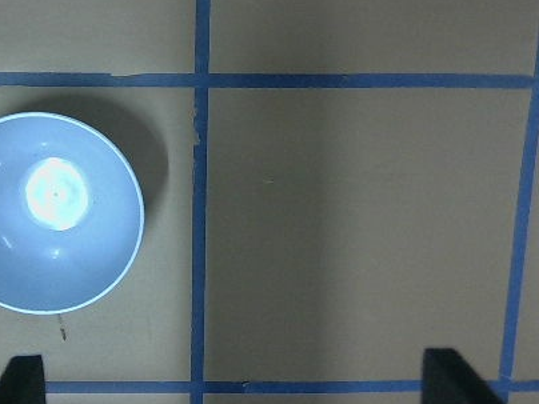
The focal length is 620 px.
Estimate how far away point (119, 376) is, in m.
0.48
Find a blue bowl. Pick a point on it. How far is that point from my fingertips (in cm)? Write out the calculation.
Where the fingertips would meet: pixel (229, 365), depth: about 16.0 cm
Blue bowl: pixel (39, 208), depth: about 45.2 cm
Ahead = object depth - fingertip depth = 45.2 - 16.0 = 29.2 cm
Right of the fingertips: about -11.6 cm
Down from the fingertips: about -1.0 cm
Total distance = sqrt(ahead^2 + right^2 + down^2) = sqrt(29.2^2 + (-11.6)^2 + (-1.0)^2) = 31.4 cm
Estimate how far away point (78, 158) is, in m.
0.44
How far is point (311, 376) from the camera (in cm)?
48.2
